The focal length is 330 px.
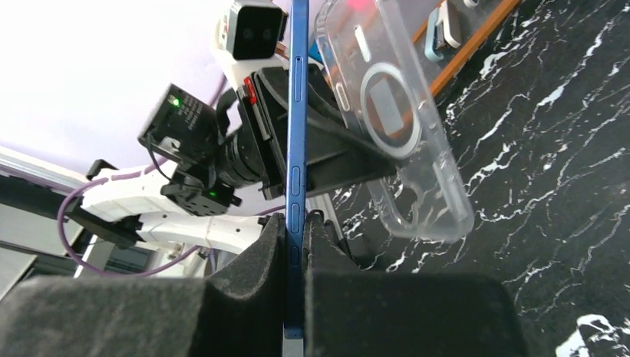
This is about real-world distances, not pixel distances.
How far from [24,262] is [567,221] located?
3550mm

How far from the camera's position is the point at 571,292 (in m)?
0.269

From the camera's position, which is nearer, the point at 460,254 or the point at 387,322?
the point at 387,322

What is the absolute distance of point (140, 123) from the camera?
2.383ft

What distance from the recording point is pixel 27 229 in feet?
8.986

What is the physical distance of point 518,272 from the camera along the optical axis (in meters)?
0.312

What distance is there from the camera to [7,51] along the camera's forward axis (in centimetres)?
62.7

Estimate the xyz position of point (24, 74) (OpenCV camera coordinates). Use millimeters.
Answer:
(-572, -204, 651)

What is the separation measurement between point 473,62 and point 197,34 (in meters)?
0.504

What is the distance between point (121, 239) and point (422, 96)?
517mm

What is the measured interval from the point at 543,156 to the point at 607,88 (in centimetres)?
7.9

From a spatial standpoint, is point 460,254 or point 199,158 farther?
point 460,254

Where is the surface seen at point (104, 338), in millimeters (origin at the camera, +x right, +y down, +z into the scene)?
(-19, 15, 30)

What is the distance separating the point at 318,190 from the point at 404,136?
8.6cm

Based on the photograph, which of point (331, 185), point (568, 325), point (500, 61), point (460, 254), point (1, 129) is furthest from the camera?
point (1, 129)

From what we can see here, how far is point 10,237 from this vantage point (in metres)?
2.667

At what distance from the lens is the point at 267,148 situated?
0.254 metres

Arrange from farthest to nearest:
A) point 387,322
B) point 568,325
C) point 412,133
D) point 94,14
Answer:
point 94,14, point 568,325, point 412,133, point 387,322

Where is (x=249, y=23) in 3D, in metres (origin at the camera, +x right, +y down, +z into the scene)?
(-0.049, -0.116, 0.248)

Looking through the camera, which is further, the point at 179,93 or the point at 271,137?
the point at 179,93

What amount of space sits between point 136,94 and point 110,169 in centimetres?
28.1

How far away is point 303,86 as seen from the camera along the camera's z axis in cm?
13.6

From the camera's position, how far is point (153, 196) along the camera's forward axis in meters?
0.404
